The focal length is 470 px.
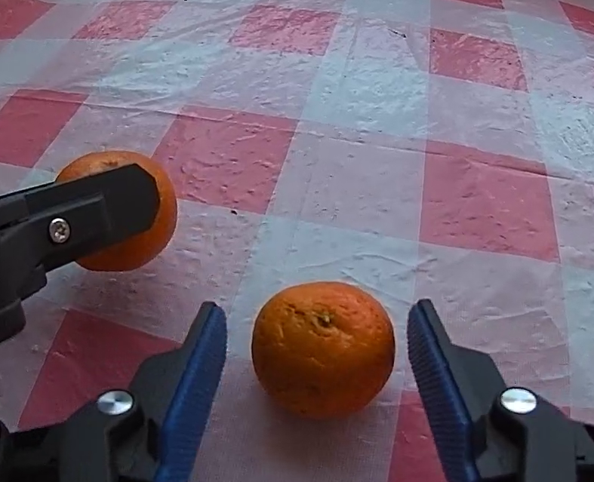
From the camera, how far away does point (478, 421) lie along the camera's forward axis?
0.236ft

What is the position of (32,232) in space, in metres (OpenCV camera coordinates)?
(-0.053, -0.001, 0.082)

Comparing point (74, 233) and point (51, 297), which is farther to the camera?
point (51, 297)

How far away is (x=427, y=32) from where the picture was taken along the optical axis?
0.255m

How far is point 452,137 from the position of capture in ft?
0.647

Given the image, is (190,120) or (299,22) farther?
(299,22)

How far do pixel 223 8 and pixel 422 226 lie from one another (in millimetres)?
203

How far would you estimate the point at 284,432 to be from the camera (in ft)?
0.413

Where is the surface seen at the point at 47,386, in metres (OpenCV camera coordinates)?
(-0.082, 0.049, 0.132)

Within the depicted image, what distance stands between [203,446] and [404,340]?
0.228ft

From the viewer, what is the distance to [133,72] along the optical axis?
0.761ft

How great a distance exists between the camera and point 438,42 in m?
0.248

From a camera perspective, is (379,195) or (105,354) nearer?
(105,354)

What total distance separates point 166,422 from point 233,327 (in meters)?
0.071

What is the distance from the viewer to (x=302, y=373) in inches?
4.31

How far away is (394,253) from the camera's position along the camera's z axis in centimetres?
16.2

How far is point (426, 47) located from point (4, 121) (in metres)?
0.242

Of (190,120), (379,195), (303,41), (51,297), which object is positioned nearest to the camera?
(51,297)

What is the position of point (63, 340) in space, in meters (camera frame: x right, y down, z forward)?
(-0.079, 0.035, 0.142)

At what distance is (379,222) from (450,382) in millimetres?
93

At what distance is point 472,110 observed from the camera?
0.687 feet

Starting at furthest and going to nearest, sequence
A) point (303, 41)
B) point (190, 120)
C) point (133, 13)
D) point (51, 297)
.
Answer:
point (133, 13) > point (303, 41) > point (190, 120) > point (51, 297)

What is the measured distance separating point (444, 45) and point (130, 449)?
258 mm
